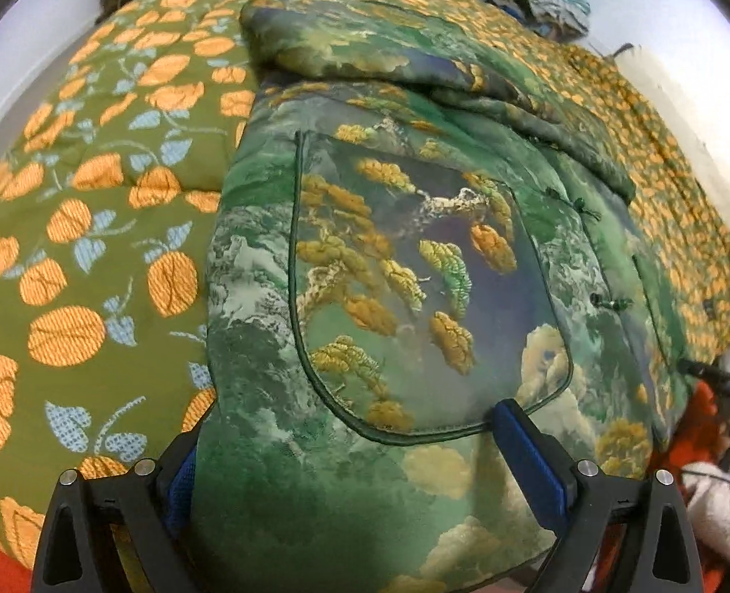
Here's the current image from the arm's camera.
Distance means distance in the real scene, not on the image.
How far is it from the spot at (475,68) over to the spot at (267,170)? 25.3 cm.
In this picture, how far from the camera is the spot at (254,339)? 9.3 cm.
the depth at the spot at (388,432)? 9.3 cm.
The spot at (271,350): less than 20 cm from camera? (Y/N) Y.
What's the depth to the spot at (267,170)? 12.7 cm.
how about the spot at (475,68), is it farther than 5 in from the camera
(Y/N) Y.
